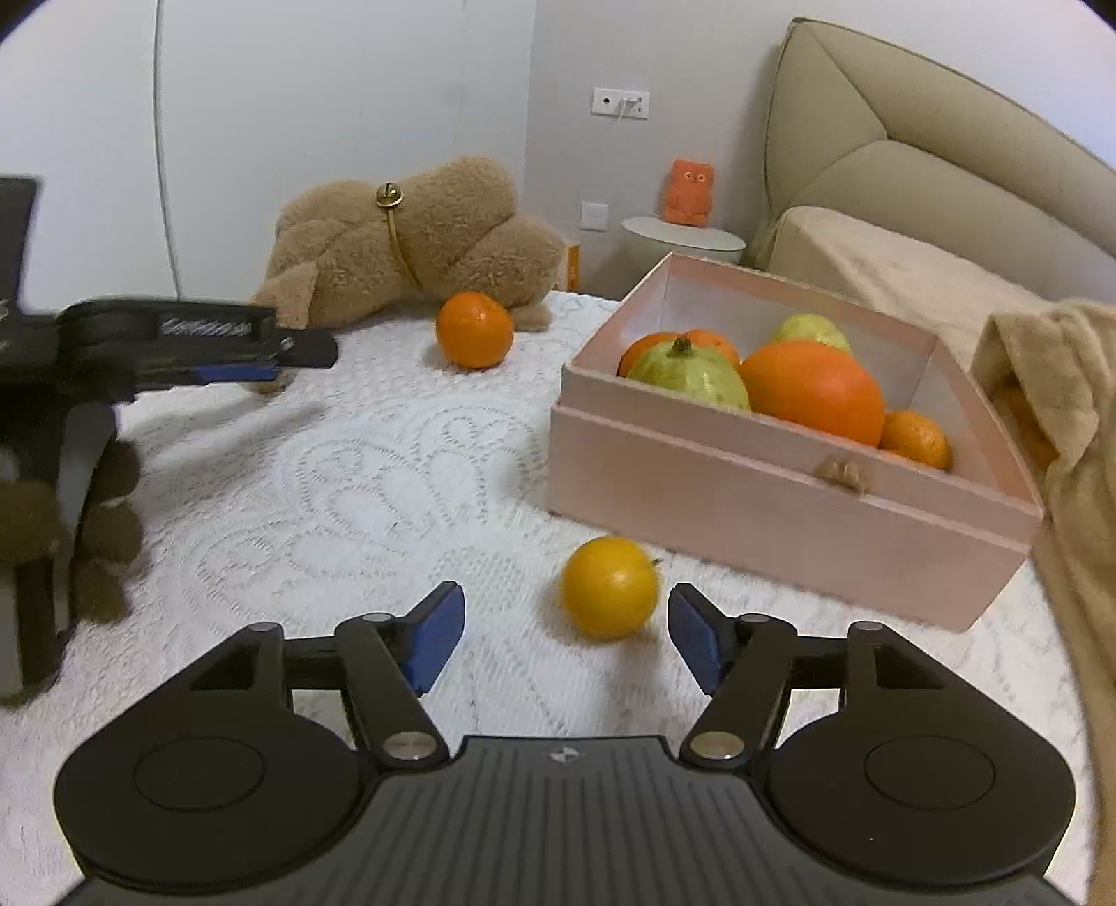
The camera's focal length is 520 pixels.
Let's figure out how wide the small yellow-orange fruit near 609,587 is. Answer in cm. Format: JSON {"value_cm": 3.3}
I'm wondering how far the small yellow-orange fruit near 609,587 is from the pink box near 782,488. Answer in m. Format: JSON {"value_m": 0.069}
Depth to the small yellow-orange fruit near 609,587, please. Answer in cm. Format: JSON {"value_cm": 15.4}
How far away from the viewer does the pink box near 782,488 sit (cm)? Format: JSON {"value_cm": 16.7}
